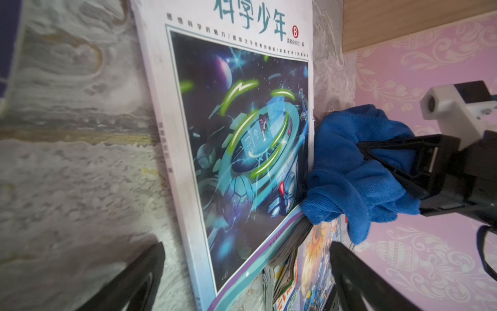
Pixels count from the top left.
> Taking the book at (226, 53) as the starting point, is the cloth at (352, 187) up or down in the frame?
down
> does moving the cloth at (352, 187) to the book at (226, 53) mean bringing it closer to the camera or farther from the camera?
closer
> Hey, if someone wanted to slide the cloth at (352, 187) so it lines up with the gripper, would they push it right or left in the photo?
left
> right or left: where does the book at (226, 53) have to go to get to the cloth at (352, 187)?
right
